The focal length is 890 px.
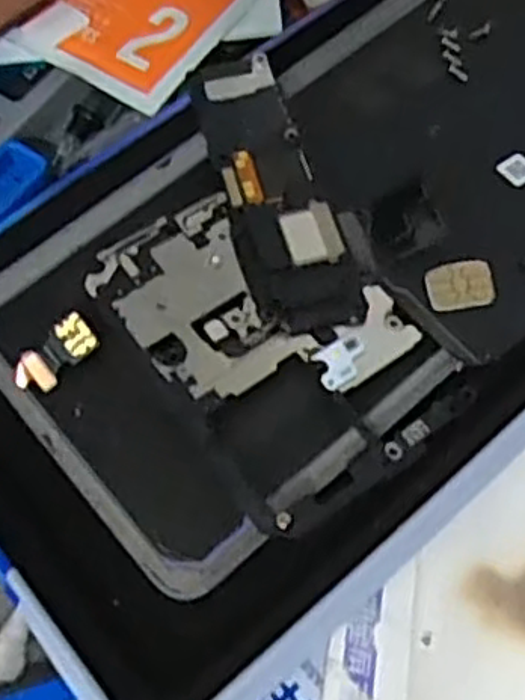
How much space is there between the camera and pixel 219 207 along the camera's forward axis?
0.18 meters

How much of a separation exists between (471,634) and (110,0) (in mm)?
155

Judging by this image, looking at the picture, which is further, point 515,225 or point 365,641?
point 515,225

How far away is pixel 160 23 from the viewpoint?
0.650ft

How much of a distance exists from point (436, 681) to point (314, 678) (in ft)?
0.07

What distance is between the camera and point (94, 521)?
15.4 centimetres

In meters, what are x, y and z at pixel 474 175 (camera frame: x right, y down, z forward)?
(0.043, -0.036, 0.180)

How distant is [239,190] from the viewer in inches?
6.88

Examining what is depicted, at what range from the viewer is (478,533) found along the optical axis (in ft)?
0.52

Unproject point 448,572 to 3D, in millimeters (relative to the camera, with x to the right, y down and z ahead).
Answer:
(32, 38, 156)

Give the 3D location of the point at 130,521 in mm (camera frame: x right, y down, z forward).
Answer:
(-23, 29, 154)

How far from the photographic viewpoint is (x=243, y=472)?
15.4 cm

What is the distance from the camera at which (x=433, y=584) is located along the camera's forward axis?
0.15m

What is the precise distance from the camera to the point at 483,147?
0.18m

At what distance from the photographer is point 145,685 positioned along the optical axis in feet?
0.45

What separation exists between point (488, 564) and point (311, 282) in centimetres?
5.8

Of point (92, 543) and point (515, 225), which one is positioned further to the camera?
point (515, 225)

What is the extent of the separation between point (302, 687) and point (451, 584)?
0.03 meters

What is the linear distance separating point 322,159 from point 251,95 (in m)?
0.02

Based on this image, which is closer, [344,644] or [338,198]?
[344,644]
